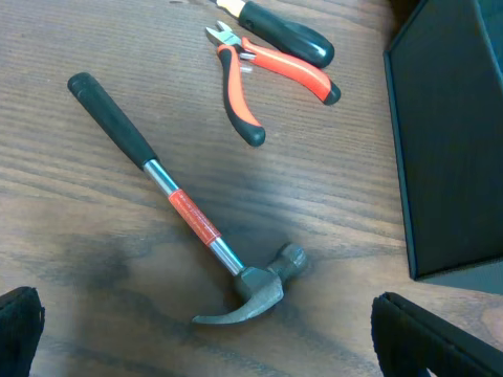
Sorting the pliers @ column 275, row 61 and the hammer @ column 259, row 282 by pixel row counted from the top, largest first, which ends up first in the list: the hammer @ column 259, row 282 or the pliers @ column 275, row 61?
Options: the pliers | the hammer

the hammer

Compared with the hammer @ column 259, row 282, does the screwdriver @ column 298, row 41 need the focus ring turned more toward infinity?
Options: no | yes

yes

